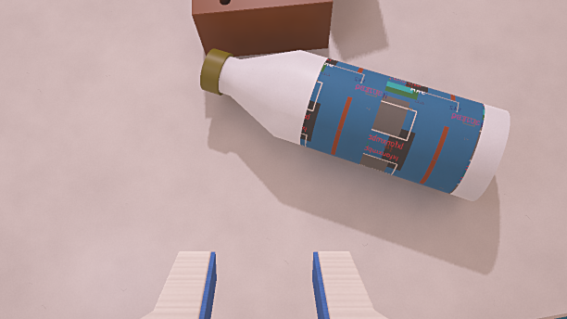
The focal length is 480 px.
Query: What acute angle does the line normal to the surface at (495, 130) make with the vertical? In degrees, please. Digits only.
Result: 6
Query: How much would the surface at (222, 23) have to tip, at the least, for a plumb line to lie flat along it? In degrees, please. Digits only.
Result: 0
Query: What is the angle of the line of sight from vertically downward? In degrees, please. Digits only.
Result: 19
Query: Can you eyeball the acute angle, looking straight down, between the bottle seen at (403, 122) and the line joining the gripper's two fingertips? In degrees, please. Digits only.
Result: 21
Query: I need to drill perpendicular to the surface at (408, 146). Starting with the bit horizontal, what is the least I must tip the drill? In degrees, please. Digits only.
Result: 49
